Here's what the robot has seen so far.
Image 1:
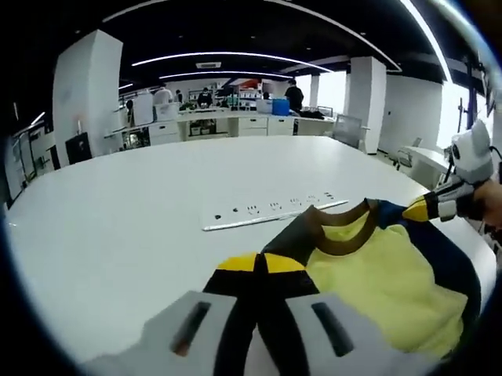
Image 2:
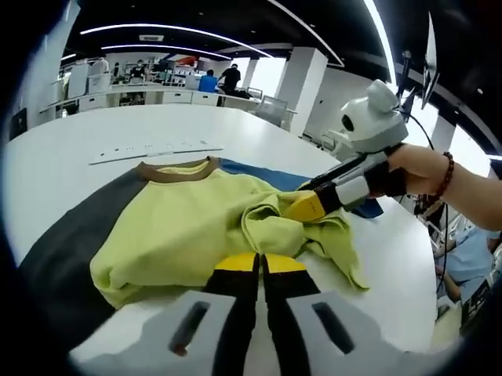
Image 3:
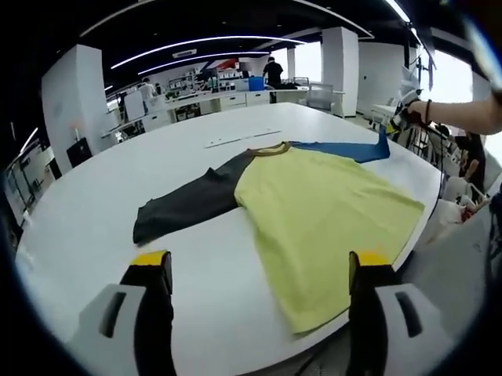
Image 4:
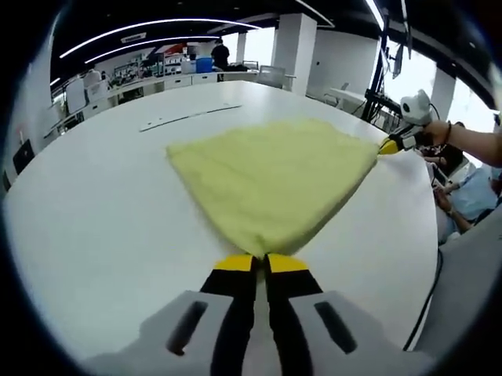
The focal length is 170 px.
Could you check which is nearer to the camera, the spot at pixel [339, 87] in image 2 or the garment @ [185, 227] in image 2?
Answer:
the garment @ [185, 227] in image 2
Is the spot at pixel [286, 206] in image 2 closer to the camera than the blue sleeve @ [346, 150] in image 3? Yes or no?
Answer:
yes
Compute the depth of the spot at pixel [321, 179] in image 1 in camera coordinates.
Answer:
about 40 cm
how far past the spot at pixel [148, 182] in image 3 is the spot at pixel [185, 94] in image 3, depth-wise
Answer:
about 410 cm
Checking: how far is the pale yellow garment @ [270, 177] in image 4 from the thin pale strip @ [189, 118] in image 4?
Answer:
about 29 cm
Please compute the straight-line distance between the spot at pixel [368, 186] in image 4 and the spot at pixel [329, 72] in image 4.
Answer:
about 538 cm
